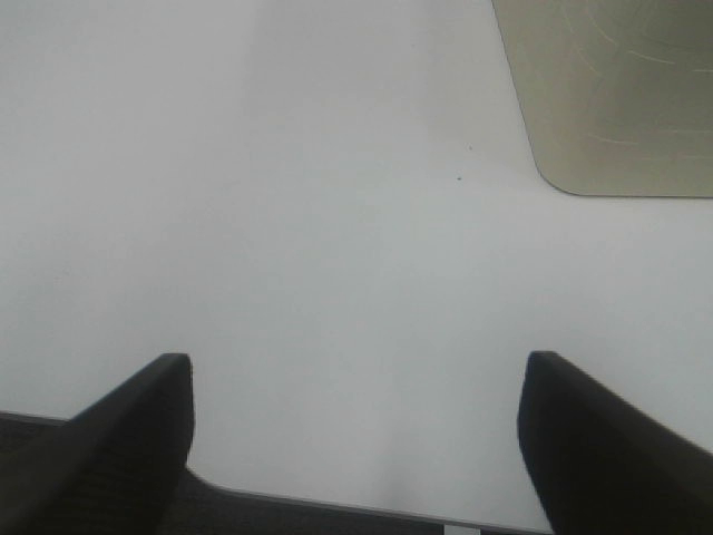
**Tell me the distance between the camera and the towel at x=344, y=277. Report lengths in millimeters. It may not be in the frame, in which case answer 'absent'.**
absent

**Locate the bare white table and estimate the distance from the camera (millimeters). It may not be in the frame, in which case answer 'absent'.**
x=280, y=201, 414 millimeters

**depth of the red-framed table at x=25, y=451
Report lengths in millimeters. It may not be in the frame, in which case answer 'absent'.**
absent

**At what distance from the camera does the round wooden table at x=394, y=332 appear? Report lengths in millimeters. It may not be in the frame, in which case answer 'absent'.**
absent

